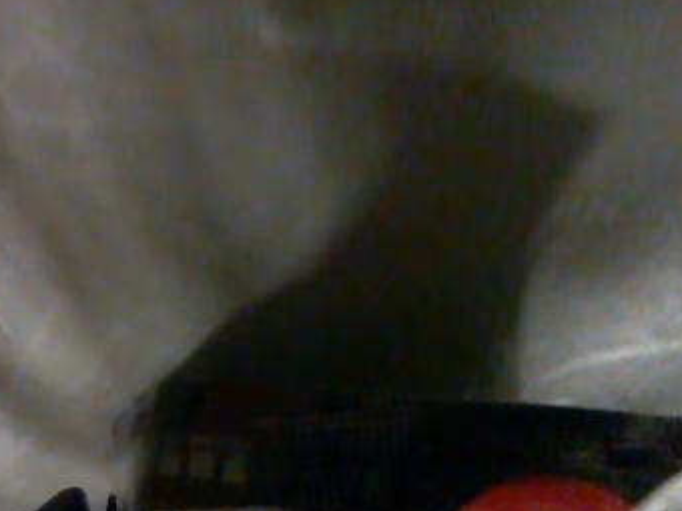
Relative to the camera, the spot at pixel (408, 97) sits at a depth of 65 mm.
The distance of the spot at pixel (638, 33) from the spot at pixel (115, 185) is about 54 mm.
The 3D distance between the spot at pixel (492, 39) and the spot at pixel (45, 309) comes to 64 mm.
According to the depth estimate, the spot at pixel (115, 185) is 72 mm from the camera.
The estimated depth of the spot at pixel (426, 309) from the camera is 78 mm.
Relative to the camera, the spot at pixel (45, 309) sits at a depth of 84 mm.
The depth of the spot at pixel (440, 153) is 68 mm.
